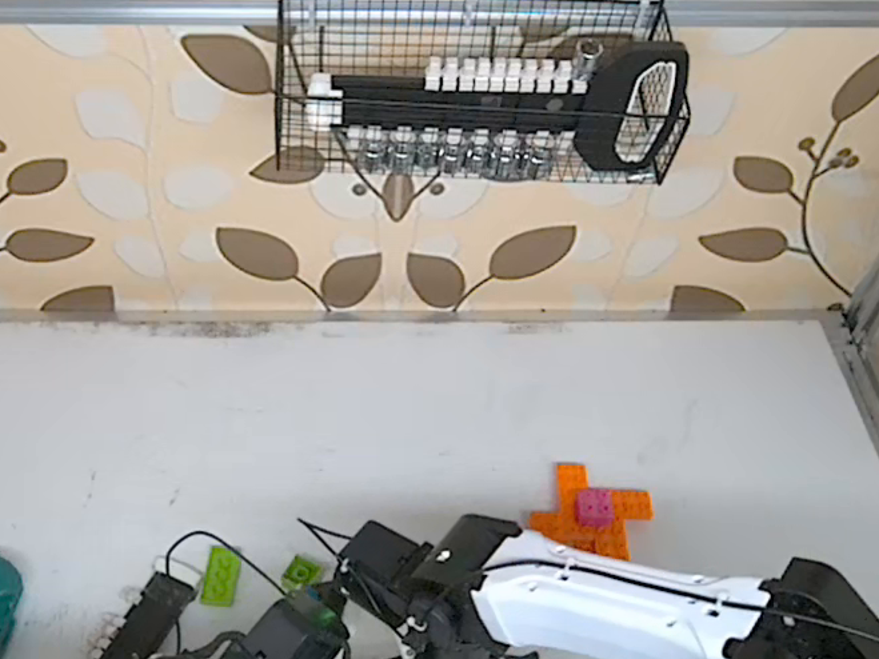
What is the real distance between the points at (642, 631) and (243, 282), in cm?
79.1
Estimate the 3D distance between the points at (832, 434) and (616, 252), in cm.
32.3
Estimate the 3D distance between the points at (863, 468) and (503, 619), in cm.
66.9
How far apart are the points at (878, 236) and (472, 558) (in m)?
0.82
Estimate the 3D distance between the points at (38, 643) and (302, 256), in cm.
53.9
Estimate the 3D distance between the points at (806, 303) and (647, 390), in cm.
28.8
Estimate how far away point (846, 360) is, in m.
1.21
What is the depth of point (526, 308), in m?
1.25
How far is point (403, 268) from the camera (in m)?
1.21
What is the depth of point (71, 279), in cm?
121.6
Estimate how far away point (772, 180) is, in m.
1.11
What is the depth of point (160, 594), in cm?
97.3
